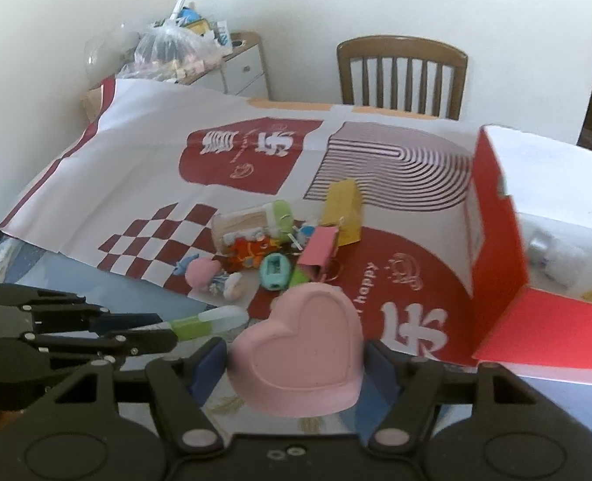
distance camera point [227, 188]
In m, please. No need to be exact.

0.43 m.

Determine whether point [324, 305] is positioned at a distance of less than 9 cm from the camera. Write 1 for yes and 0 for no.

0

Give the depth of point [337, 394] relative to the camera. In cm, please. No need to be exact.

12 cm.

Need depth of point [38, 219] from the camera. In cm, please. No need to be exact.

49 cm.

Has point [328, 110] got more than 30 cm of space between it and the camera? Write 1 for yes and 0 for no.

1

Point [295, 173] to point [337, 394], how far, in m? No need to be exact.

0.36 m.

